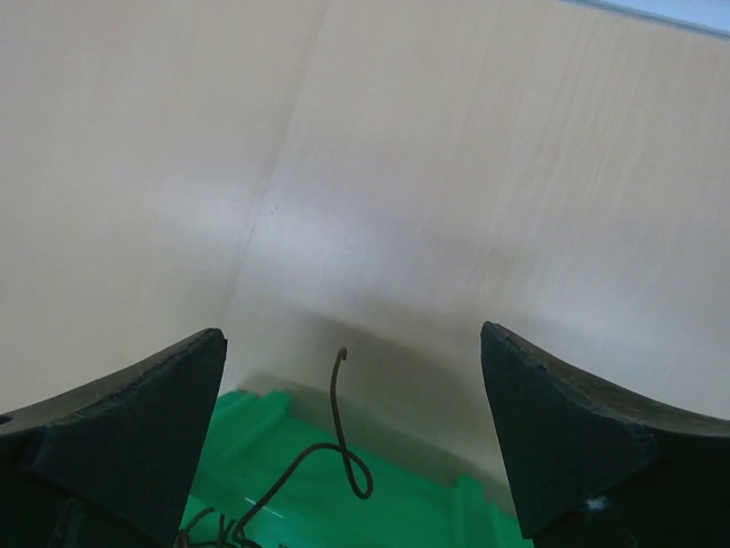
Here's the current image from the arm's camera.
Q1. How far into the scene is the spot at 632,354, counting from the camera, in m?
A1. About 0.182m.

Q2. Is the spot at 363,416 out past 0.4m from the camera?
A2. no

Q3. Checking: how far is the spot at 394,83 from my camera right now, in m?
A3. Somewhere near 0.197m.

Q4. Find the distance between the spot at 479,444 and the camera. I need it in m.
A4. Around 0.195m.

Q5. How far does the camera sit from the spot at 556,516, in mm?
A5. That's 91mm.

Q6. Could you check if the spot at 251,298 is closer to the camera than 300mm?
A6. yes

